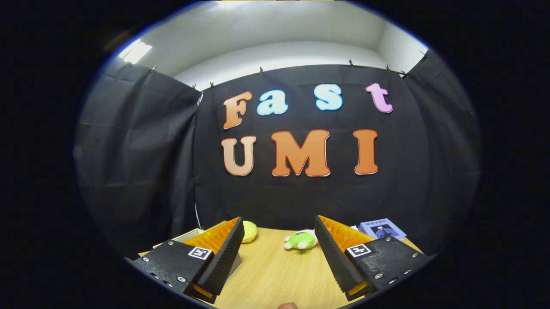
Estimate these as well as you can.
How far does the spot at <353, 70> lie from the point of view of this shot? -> 76.7 cm
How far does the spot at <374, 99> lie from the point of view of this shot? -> 70.8 cm
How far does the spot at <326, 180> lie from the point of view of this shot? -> 75.4 cm
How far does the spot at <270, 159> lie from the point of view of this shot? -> 87.1 cm
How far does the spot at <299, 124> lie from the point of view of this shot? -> 84.4 cm
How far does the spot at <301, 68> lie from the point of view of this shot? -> 90.1 cm
